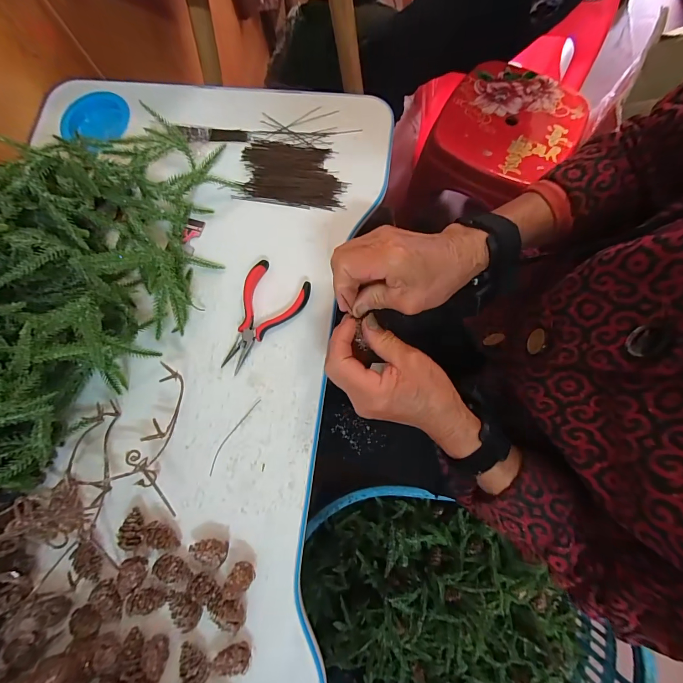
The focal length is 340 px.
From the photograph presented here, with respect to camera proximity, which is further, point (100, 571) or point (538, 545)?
point (100, 571)

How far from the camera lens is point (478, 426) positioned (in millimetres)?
307

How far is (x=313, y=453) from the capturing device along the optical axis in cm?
36.0

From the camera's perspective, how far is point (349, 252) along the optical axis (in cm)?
29.2

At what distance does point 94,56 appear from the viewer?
0.62 m

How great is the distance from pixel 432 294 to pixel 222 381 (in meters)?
0.24

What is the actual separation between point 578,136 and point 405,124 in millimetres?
673

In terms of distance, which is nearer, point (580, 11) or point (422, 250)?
point (422, 250)

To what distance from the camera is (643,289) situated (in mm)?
232

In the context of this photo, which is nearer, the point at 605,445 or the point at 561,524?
the point at 605,445

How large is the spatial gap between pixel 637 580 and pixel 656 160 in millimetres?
327

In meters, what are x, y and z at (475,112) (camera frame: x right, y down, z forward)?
(0.266, -0.454, 0.684)

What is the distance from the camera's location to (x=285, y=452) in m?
0.36

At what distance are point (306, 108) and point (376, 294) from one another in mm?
304

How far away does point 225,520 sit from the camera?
1.134ft

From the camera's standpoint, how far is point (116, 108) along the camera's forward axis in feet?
1.57

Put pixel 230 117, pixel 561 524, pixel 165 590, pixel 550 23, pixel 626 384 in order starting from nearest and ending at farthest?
pixel 626 384
pixel 561 524
pixel 165 590
pixel 230 117
pixel 550 23

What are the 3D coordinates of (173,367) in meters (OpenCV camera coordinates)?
(-0.188, 0.029, 0.386)

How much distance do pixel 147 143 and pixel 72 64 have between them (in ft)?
0.92

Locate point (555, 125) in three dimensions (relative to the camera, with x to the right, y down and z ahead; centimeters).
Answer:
(41.1, -41.6, 66.2)

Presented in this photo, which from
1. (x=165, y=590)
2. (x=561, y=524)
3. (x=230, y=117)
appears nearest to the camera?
(x=561, y=524)

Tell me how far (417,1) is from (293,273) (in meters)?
0.64

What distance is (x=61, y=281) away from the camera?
0.37 meters
